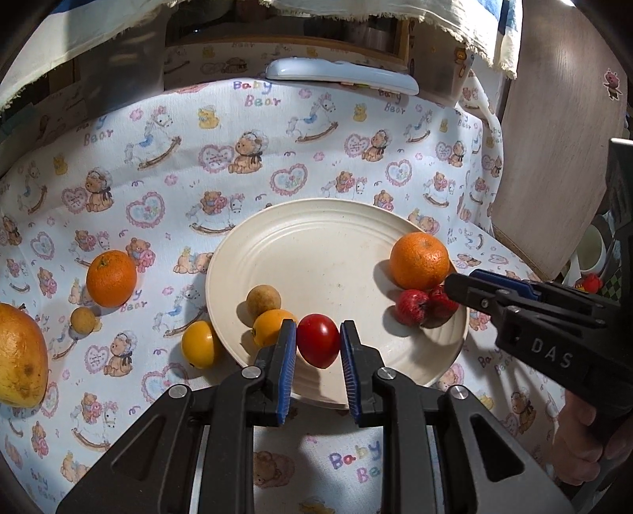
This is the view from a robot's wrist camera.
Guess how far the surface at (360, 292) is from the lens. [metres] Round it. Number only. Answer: 0.19
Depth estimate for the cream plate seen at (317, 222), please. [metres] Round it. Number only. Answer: 0.23
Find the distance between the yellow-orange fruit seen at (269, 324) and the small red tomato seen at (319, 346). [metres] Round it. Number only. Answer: 0.04
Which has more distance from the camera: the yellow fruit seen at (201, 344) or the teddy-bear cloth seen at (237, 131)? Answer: teddy-bear cloth
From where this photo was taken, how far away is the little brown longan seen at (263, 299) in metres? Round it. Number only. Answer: 0.15
